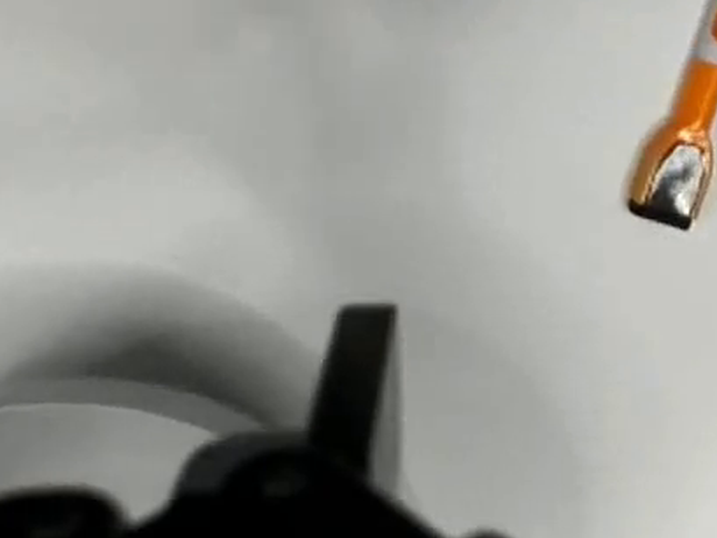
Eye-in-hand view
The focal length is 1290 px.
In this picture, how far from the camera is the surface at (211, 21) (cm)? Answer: 34.8 cm
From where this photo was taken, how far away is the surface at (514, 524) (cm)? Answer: 38.6 cm
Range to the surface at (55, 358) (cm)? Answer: 37.7 cm
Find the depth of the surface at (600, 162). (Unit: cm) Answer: 35.3 cm
